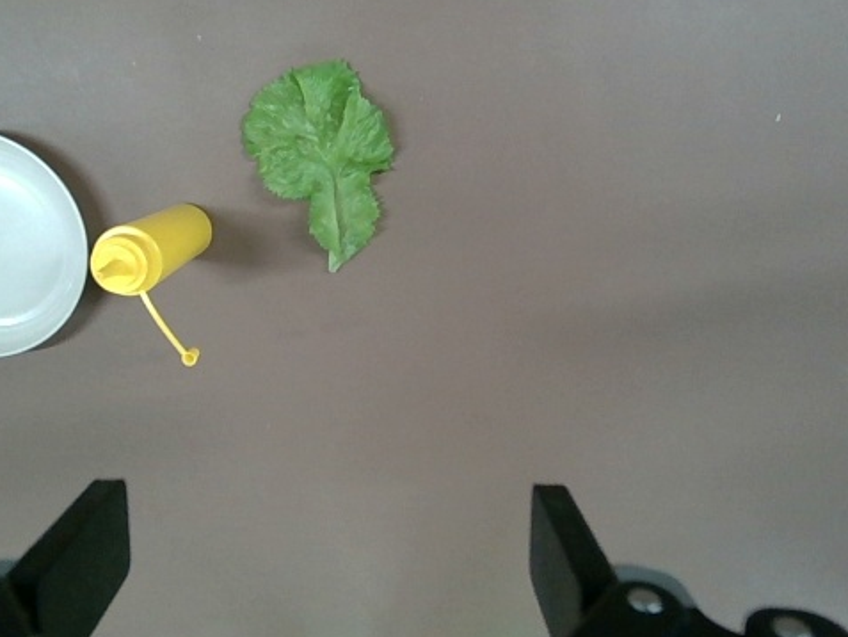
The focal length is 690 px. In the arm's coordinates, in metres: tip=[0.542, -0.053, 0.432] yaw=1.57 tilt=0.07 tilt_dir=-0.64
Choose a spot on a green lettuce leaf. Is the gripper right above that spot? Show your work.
Green lettuce leaf: at (319, 141)
Going straight down, the gripper lands at: (383, 234)
Gap right in the picture ≈ -0.052 m
Gap up in the picture ≈ 0.080 m
Picture right, in the arm's axes = (cos(yaw), sin(yaw)) = (cos(1.57), sin(1.57)) = (0.001, 1.000)
Picture up, in the arm's axes = (-sin(yaw), cos(yaw)) = (-1.000, 0.001)
Move = gap right · picture right + gap up · picture up = -0.052 · (0.001, 1.000) + 0.080 · (-1.000, 0.001) = (-0.080, -0.052) m
Goal = tip + move = (0.542, -0.053) + (-0.080, -0.052) = (0.462, -0.105) m
Distance to move = √((-0.080)² + (-0.052)²) = 0.095 m
Lined up (within 0.02 m)? 0.095 ≥ 0.02, so no
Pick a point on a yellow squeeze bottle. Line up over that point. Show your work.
Yellow squeeze bottle: at (141, 251)
Going straight down, the gripper lands at: (383, 234)
Gap right in the picture ≈ -0.159 m
Gap up in the picture ≈ 0.009 m, ignoring height (the point only appears below the landing spot because of the viewpoint)
Picture right, in the arm's axes = (cos(yaw), sin(yaw)) = (cos(1.57), sin(1.57)) = (0.001, 1.000)
Picture up, in the arm's axes = (-sin(yaw), cos(yaw)) = (-1.000, 0.001)
Move = gap right · picture right + gap up · picture up = -0.159 · (0.001, 1.000) + 0.009 · (-1.000, 0.001) = (-0.009, -0.159) m
Goal = tip + move = (0.542, -0.053) + (-0.009, -0.159) = (0.533, -0.212) m
Distance to move = √((-0.009)² + (-0.159)²) = 0.159 m
Lined up before moving (within 0.02 m)? 0.159 ≥ 0.02, so no
